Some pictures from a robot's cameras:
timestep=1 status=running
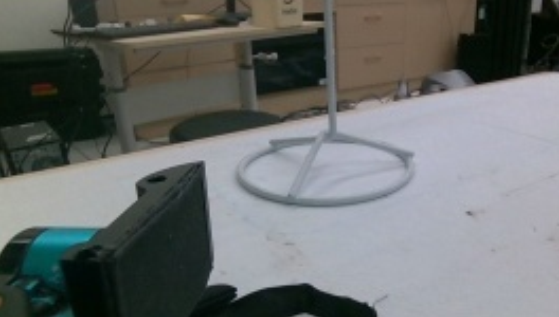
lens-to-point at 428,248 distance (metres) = 0.243
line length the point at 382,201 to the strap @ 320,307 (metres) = 0.125
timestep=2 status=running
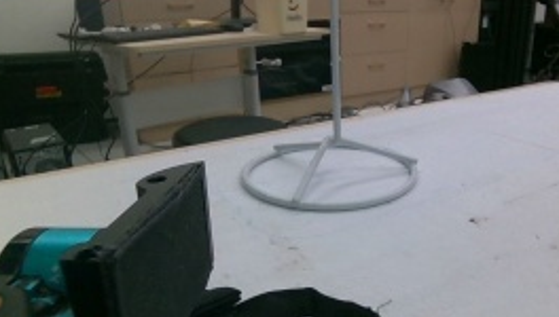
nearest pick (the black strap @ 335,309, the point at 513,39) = black strap @ 335,309
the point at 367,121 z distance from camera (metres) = 0.502
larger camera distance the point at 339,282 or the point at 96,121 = point at 96,121
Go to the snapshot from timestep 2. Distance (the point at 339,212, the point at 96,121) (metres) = 2.638
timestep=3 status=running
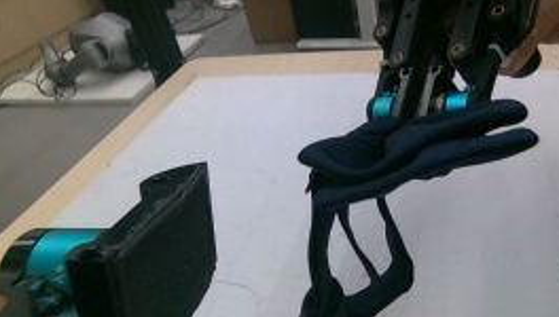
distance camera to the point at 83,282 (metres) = 0.067
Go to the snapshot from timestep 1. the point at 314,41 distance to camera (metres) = 2.956
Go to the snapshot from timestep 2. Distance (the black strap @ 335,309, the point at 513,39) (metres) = 1.504
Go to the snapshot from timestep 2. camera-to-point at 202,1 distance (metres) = 2.525
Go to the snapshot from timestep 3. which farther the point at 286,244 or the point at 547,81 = point at 547,81
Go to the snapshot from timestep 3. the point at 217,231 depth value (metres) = 0.391
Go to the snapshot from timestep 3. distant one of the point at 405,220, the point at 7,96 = point at 7,96
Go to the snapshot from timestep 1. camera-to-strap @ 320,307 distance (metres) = 0.193
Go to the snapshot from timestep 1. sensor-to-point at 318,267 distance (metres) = 0.236
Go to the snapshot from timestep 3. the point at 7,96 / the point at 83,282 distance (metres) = 2.815
